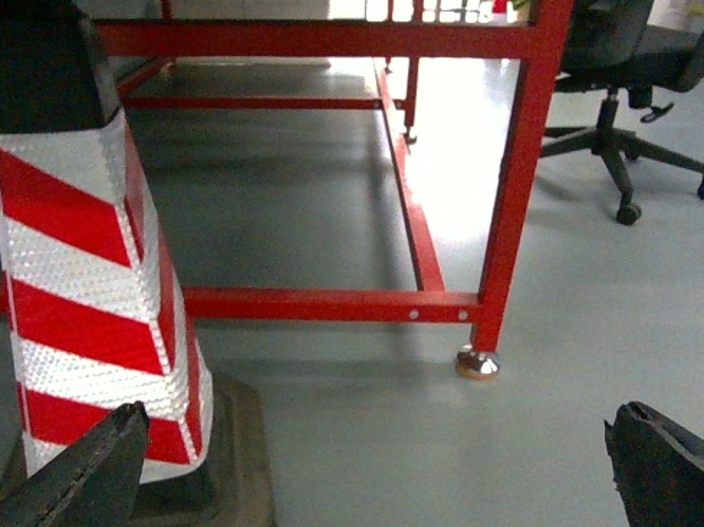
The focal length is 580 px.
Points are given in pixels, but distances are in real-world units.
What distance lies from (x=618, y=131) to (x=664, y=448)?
192.9 cm

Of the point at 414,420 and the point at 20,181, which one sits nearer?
the point at 20,181

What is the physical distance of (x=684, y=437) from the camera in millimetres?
87

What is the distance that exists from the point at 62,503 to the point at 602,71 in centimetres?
173.8

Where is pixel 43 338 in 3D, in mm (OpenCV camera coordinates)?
(-321, 78, 585)

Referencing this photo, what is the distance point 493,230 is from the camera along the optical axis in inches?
35.86

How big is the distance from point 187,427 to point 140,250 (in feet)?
0.739

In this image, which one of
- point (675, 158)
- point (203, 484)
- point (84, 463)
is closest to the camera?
point (84, 463)

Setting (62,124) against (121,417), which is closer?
(121,417)

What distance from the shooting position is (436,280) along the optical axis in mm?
1042

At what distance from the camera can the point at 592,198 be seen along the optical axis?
5.819 ft

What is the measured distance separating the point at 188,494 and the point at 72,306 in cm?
28.5

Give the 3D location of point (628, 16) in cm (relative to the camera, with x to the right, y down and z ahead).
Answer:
(67.4, -60.4, 147.5)

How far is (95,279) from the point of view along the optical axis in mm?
575

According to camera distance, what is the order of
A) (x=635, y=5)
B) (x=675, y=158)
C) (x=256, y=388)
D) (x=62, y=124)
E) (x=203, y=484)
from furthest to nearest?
(x=675, y=158) → (x=635, y=5) → (x=256, y=388) → (x=203, y=484) → (x=62, y=124)

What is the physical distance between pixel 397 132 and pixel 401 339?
874 millimetres

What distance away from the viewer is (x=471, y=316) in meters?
0.975

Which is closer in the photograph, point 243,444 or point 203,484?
point 203,484

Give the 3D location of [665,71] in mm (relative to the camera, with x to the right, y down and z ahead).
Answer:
(793, -487, 1526)

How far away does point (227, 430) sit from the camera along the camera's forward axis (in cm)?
83.6

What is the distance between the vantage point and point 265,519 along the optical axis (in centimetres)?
72.5

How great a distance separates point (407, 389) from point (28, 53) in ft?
2.426

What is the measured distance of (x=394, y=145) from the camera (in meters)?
1.695
